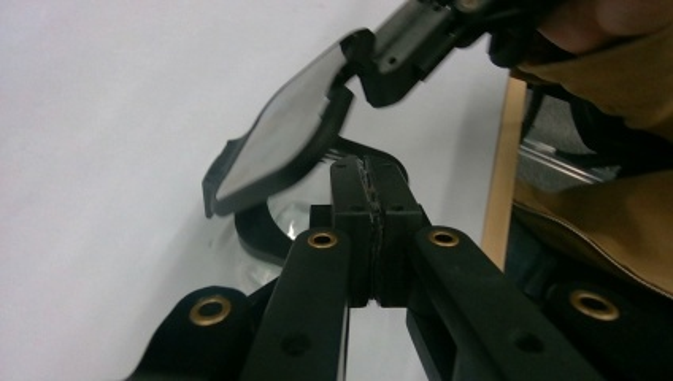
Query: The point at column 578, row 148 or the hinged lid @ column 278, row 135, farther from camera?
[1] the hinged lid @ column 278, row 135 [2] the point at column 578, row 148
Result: 2
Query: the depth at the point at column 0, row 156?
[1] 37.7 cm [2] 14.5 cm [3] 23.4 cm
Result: 3
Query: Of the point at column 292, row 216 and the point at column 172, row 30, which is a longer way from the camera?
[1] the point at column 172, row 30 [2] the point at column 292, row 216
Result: 1
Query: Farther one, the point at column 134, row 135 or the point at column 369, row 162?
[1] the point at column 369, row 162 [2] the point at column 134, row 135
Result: 2
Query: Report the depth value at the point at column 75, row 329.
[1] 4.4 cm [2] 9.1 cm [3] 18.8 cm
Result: 3
